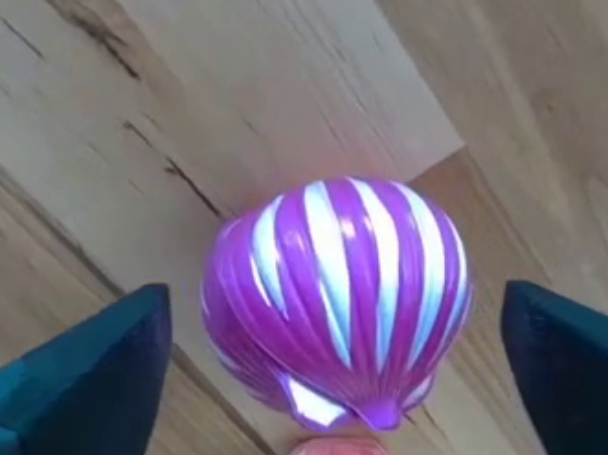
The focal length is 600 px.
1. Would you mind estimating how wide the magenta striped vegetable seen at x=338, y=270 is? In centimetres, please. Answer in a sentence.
For the magenta striped vegetable seen at x=338, y=270, the width is 4.6 centimetres.
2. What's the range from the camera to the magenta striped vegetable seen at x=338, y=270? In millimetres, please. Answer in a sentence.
Seen from the camera, the magenta striped vegetable seen at x=338, y=270 lies at a depth of 98 millimetres.
